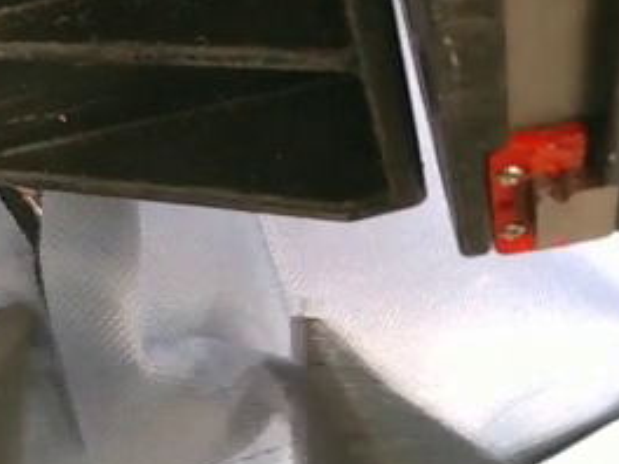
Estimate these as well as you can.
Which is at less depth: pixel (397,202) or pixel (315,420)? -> The nearer one is pixel (397,202).
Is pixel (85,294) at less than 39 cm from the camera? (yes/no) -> yes
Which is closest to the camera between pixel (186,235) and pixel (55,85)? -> Pixel (55,85) sits closer.
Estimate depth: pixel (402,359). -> The depth is 21.3 cm.
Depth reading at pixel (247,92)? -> Depth: 9.8 cm.
